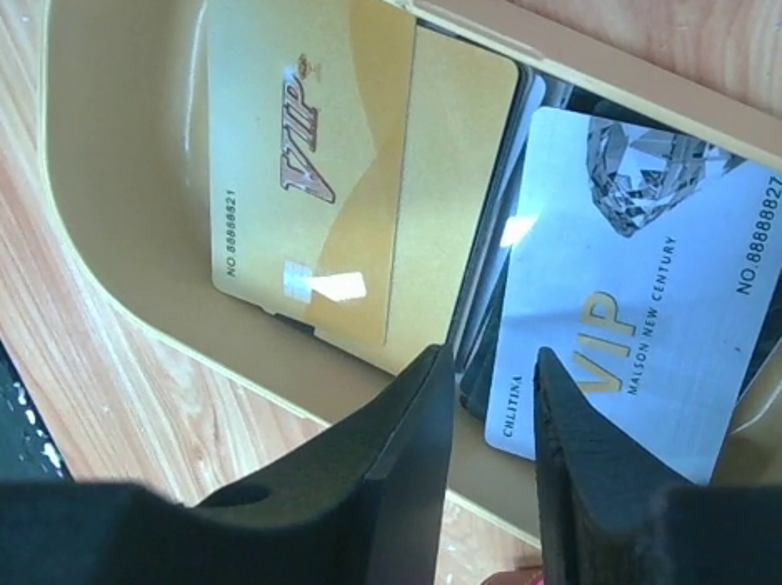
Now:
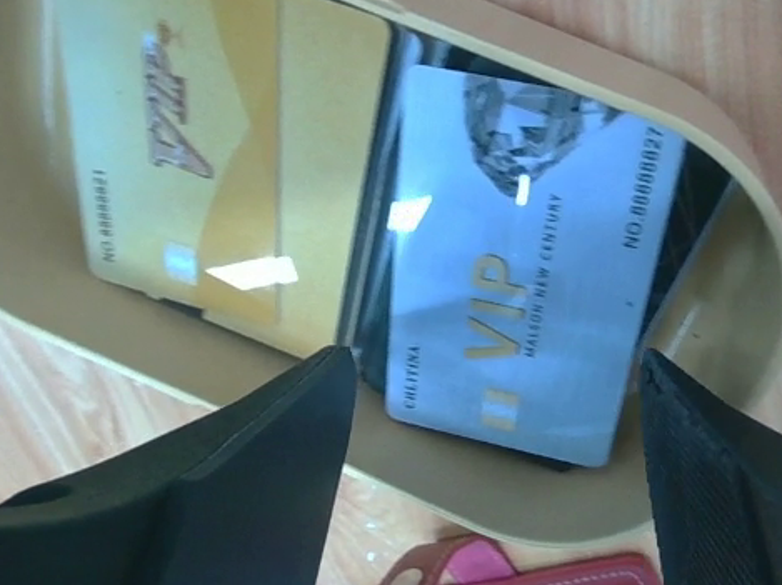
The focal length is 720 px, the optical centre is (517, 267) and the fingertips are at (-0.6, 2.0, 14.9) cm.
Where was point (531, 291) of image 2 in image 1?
[639, 330]
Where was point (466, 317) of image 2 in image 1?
[571, 351]
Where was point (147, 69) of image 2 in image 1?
[285, 99]
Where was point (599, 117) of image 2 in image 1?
[721, 164]
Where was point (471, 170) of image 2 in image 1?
[589, 210]
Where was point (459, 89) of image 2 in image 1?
[583, 131]
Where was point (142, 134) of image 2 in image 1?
[275, 159]
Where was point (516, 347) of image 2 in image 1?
[618, 384]
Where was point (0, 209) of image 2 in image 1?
[138, 221]
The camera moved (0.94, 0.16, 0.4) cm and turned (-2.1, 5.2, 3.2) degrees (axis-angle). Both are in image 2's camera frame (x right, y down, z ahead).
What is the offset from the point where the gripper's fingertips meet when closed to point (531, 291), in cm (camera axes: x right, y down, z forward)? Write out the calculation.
Same point in image 1: (639, 330)
Lens distortion: small
Corrected for the turn = (639, 330) rotated by (2.1, -5.2, -3.2) degrees = (575, 298)
Disparity in x = 575 - 531 = 44 px
Pixels from centre = 575 - 517 = 58 px
Depth = (focal length * move right - pixels from centre * move ahead) / disparity = (720 * 0.94 - 58 * 0.4) / 44 = (676.8 - 23.2) / 44 = 653.6 / 44 = 14.9 cm
Right of the camera = (x - centre x) * depth / focal length = (531 - 517) * 14.9 / 720 = 0.3 cm
Down from the camera = (y - centre y) * depth / focal length = (291 - 267) * 14.9 / 720 = 0.5 cm
From the fingertips = (right, down, depth) - fingertips = (0.3, 0.5, 14.9) - (-0.6, 2.0, 14.9) = (0.9, -1.5, 0.0) cm
Between the fingers? maybe
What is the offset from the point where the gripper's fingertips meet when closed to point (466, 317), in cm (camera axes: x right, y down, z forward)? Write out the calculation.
Same point in image 1: (571, 351)
Lens distortion: small
Corrected for the turn = (571, 351) rotated by (2.1, -5.2, -3.2) degrees = (509, 323)
Disparity in x = 509 - 466 = 43 px
Pixels from centre = 509 - 517 = -8 px
Depth = (focal length * move right - pixels from centre * move ahead) / disparity = (720 * 0.94 - (-8) * 0.4) / 43 = (676.8 - (-3.2)) / 43 = 680 / 43 = 15.8 cm
Right of the camera = (x - centre x) * depth / focal length = (466 - 517) * 15.8 / 720 = -1.1 cm
Down from the camera = (y - centre y) * depth / focal length = (317 - 267) * 15.8 / 720 = 1.1 cm
From the fingertips = (right, down, depth) - fingertips = (-1.1, 1.1, 15.8) - (-0.6, 2.0, 14.9) = (-0.5, -0.9, 0.9) cm
Between the fingers? maybe
